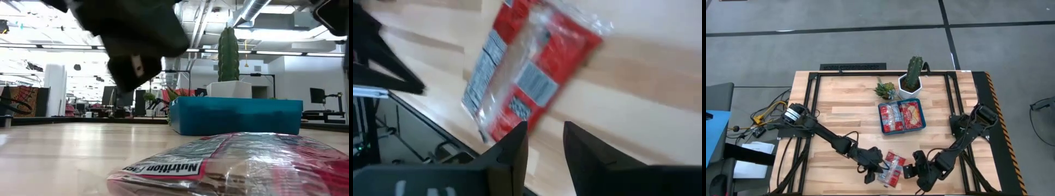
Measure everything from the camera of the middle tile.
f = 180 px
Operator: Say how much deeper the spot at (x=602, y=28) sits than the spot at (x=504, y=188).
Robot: Approx. 9.8 cm
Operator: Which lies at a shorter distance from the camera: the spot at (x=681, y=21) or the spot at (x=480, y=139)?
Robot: The spot at (x=681, y=21)
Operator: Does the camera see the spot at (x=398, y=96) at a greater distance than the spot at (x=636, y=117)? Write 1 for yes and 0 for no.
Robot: 1
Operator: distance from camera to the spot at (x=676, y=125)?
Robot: Approx. 14.3 cm
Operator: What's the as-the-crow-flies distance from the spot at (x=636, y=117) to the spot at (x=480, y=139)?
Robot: Approx. 20.6 cm
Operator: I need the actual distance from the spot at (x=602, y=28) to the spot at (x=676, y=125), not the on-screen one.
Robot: Approx. 10.1 cm
